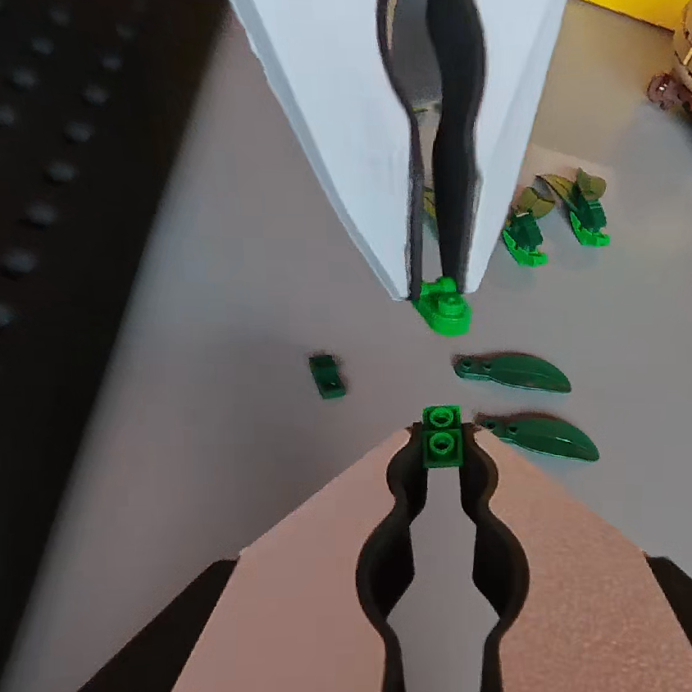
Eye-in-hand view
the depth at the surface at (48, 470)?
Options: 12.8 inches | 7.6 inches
7.6 inches
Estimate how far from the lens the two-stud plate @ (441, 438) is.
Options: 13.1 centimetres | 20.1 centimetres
13.1 centimetres
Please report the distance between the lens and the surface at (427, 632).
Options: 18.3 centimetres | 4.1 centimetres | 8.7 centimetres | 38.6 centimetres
18.3 centimetres
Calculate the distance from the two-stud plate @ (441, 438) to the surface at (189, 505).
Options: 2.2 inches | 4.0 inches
4.0 inches
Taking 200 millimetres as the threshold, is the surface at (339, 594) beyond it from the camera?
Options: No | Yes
No
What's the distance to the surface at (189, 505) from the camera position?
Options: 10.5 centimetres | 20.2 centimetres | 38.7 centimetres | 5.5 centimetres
20.2 centimetres
